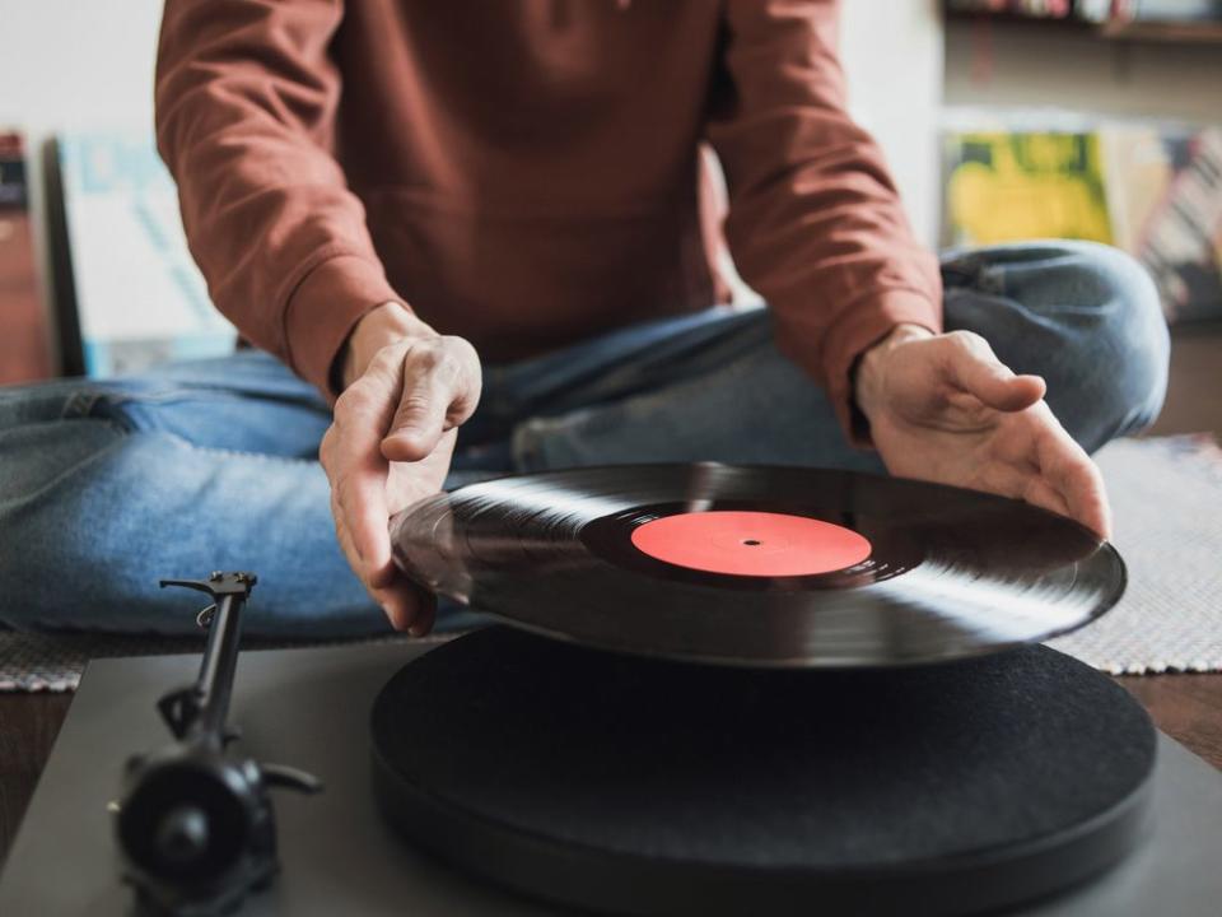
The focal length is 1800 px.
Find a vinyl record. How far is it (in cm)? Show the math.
Position in the image: (758, 566)
Opposite edges: (396, 545), (1124, 581)
Apparent size = √((1124 - 396)² + (581 - 545)²) = 729 px
True size ≈ 29.3 cm
Depth = focal length · true size / apparent size = 1800 · 29.3 / 729 = 72.3 cm
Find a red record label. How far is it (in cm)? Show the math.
Position in the image: (751, 544)
Opposite edges: (632, 536), (871, 549)
Apparent size = √((871 - 632)² + (549 - 536)²) = 239 px
True size ≈ 10.2 cm
Depth = focal length · true size / apparent size = 1800 · 10.2 / 239 = 76.8 cm
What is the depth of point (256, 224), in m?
1.040
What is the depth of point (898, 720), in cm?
67.3
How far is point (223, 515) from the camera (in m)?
1.080
